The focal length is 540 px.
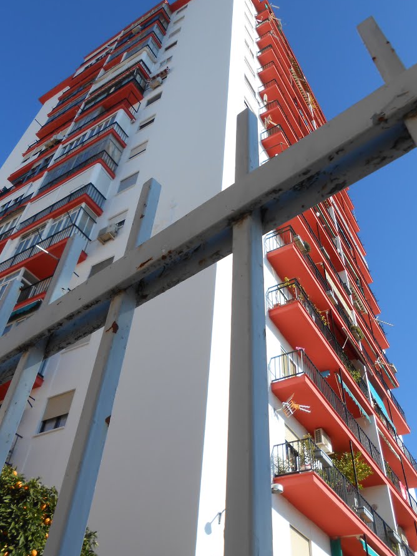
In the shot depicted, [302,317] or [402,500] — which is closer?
[302,317]

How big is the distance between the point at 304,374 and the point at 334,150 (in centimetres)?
1156

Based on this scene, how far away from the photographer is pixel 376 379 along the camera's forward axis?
865 inches

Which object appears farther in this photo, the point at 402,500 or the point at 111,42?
the point at 111,42

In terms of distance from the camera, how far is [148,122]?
24017mm

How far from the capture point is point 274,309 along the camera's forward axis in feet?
47.9

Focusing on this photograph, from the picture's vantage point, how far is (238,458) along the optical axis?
1542 millimetres

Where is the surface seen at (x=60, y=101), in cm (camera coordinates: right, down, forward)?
(-1000, -1197, 3620)

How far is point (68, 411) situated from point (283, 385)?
546 cm

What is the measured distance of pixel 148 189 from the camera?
8.67ft

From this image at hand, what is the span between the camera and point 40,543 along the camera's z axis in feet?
25.5

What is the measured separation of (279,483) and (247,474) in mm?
10698

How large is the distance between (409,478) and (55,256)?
1654 cm

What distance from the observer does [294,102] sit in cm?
2952

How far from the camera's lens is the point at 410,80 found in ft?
5.82

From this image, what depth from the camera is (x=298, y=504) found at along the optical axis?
11967mm

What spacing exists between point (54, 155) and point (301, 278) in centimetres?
1616

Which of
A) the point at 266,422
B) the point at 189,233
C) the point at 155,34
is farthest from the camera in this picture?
the point at 155,34

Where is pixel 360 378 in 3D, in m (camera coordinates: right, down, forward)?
(5.27, 3.48, 18.84)

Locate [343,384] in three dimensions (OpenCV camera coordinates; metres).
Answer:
(4.16, 3.30, 16.82)

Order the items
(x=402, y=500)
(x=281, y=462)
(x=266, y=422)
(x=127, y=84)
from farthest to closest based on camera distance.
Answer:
(x=127, y=84), (x=402, y=500), (x=281, y=462), (x=266, y=422)

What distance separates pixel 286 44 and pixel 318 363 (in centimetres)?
2342

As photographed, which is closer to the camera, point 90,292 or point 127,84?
point 90,292
